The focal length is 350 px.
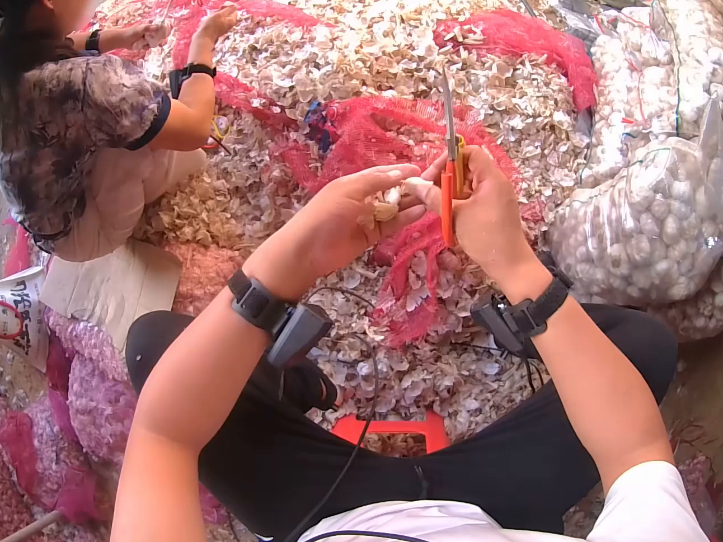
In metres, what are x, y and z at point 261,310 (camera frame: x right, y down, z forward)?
(-0.093, 0.036, 0.309)

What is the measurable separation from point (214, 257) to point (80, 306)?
443 mm

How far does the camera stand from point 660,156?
1.310 feet

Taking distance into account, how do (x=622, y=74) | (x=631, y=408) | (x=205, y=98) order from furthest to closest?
1. (x=622, y=74)
2. (x=205, y=98)
3. (x=631, y=408)

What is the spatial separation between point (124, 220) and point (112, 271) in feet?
0.75

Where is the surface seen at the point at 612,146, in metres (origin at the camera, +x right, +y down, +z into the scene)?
(0.653, -0.335, 0.688)

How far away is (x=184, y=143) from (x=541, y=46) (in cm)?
101.3

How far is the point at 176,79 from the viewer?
548 mm

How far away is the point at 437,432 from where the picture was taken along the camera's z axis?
29.02 inches

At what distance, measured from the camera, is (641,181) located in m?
0.42

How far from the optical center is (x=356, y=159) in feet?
2.34

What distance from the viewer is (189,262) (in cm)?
72.0

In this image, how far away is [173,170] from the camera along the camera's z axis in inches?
27.39

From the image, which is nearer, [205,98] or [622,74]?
[205,98]

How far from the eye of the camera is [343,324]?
2.565ft

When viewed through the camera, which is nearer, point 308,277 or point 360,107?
point 308,277

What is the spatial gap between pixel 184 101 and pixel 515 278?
0.63m

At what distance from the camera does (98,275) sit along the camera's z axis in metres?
0.74

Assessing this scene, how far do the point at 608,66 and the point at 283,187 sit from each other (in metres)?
1.01

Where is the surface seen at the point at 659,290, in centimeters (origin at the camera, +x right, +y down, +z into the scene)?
(54.6, 3.5, 45.9)

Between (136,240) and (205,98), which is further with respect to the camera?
(136,240)

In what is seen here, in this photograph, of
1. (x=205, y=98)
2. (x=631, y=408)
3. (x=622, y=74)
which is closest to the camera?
(x=631, y=408)

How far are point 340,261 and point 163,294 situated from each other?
54.8 cm
